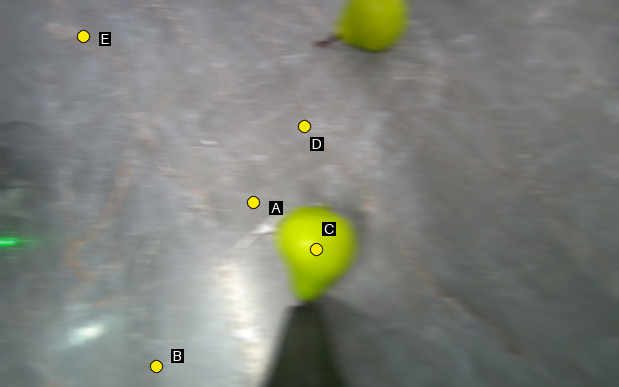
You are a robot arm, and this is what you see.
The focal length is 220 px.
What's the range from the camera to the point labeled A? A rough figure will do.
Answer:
12 centimeters
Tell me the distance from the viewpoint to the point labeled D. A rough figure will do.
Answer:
12 centimeters
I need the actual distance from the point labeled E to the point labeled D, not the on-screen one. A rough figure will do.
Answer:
19 centimeters
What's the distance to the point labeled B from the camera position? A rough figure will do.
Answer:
10 centimeters
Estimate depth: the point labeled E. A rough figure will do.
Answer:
17 centimeters
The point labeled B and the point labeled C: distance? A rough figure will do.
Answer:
10 centimeters
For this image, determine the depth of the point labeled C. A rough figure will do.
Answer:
8 centimeters
